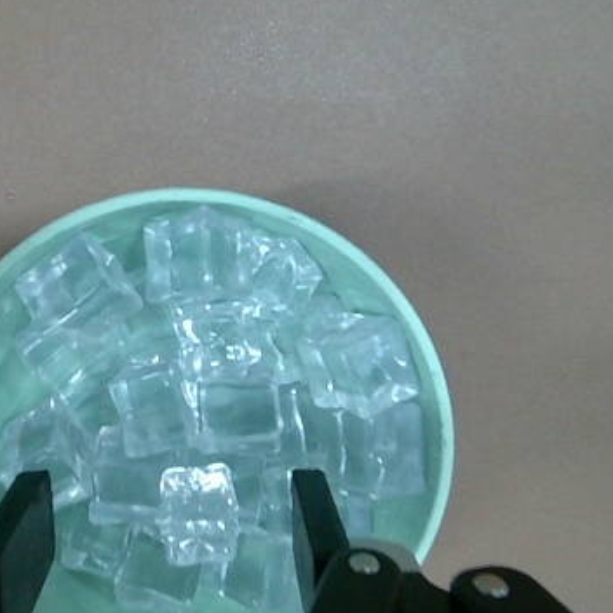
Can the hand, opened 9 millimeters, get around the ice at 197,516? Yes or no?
No.
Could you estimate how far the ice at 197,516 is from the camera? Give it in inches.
Around 7.5 inches.
